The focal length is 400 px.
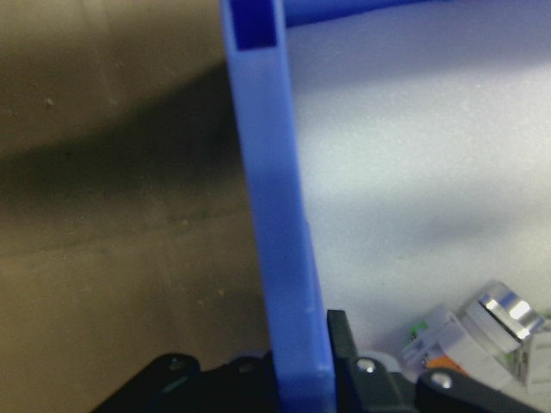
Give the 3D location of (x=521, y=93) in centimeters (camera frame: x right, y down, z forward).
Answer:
(10.4, -4.9, 17.1)

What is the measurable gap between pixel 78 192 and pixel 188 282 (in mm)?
67

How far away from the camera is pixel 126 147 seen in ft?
0.590

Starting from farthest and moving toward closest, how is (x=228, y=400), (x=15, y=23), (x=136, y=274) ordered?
1. (x=136, y=274)
2. (x=15, y=23)
3. (x=228, y=400)

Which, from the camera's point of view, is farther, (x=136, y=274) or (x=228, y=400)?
(x=136, y=274)

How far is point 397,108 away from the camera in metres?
0.171

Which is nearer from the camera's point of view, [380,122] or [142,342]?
[380,122]

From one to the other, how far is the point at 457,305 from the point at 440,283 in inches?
0.62

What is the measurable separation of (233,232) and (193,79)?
0.244ft

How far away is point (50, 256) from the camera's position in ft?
0.614

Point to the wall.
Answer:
(274, 257)

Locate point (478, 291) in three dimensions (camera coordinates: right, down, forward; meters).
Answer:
(0.094, 0.040, 0.188)

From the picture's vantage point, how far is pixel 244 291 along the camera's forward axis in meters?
0.209

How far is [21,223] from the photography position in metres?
0.181

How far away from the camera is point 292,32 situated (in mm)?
163

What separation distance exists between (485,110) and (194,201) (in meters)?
0.138

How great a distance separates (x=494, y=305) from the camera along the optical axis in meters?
0.177

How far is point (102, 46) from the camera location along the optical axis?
167 millimetres
